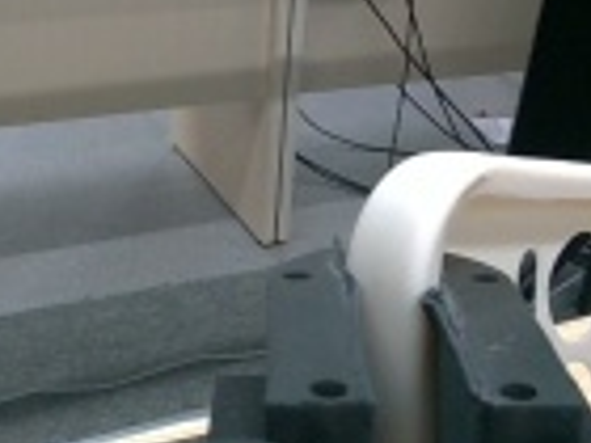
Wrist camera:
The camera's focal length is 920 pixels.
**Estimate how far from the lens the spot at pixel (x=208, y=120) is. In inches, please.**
81.8 inches

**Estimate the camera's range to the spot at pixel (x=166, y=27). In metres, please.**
1.611 metres

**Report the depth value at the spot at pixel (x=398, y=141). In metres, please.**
2.263 metres

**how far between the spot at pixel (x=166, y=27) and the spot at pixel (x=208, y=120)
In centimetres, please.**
48.0 centimetres

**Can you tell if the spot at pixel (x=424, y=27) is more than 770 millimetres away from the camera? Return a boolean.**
true

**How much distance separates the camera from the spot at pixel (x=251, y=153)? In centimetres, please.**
190.3 centimetres

